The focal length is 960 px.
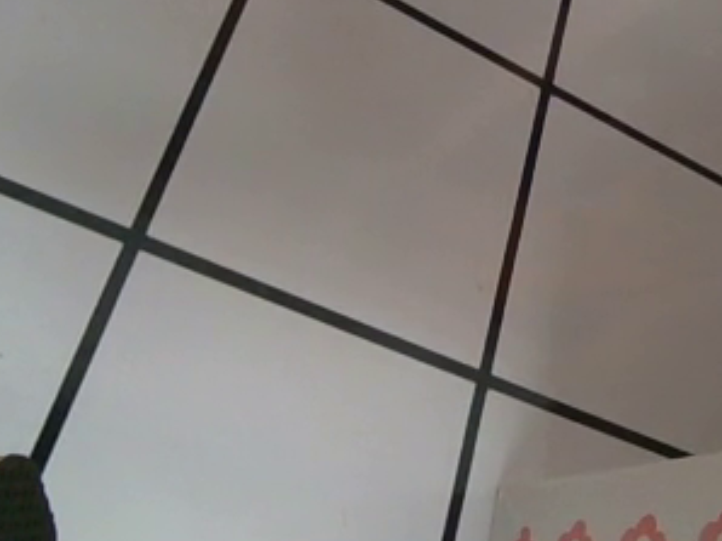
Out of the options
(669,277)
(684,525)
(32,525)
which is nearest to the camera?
(32,525)

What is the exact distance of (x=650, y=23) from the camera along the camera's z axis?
0.332 meters

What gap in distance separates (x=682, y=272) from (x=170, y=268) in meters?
0.165

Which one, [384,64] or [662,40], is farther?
[662,40]

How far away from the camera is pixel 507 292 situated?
27.8 centimetres

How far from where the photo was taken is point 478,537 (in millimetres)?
256

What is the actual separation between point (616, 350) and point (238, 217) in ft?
0.396

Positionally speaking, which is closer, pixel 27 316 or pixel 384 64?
pixel 27 316

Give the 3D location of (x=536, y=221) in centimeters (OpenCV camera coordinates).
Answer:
(5.4, -1.5, 28.9)

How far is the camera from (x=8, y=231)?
229 millimetres

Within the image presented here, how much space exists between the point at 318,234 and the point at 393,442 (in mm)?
57

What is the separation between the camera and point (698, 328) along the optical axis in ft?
1.000

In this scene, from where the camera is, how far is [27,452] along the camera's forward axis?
0.721 ft

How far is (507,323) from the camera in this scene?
0.276 m

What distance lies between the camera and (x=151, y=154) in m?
0.246

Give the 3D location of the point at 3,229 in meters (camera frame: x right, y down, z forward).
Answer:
(-0.079, -0.010, 0.228)

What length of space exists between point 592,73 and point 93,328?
7.07 inches

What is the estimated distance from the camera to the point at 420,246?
0.270 meters

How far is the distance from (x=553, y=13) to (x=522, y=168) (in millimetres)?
62

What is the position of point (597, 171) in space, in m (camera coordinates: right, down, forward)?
(0.077, -0.032, 0.304)

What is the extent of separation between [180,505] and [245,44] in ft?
0.391

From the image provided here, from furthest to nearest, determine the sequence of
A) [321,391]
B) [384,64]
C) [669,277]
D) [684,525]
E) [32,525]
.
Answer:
[669,277] → [384,64] → [321,391] → [684,525] → [32,525]

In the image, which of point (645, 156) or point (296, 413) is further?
point (645, 156)
